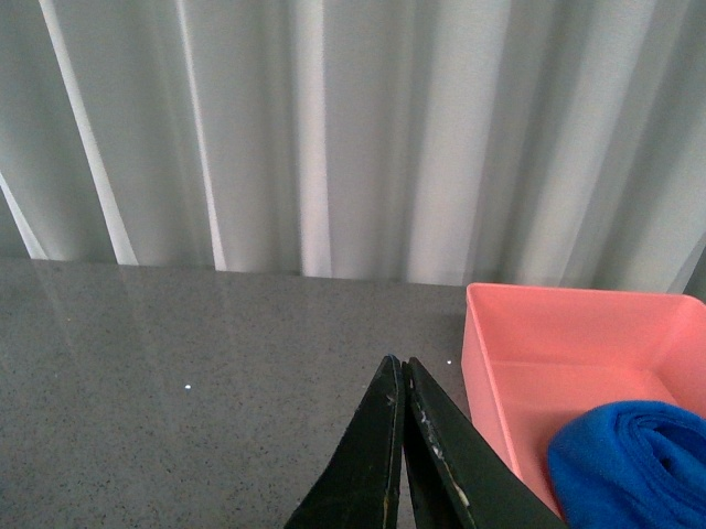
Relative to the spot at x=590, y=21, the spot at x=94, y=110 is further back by 0.082 meters.
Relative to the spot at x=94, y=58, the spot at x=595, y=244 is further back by 0.097 meters.
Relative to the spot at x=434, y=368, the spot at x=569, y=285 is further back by 0.150 meters.
